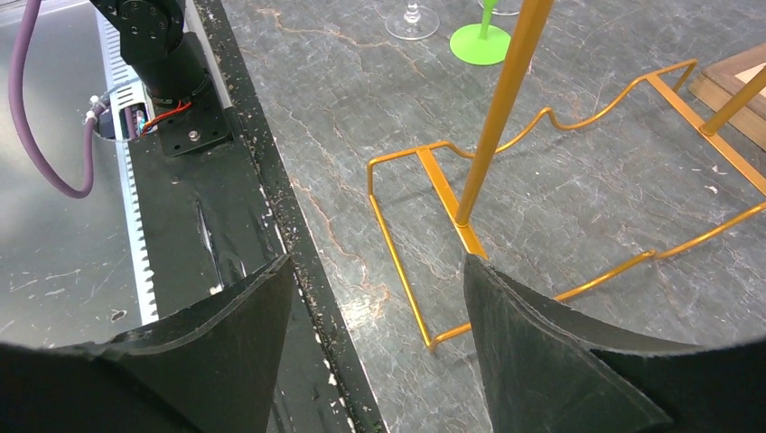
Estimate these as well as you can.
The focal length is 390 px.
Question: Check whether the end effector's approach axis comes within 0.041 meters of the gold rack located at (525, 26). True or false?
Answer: false

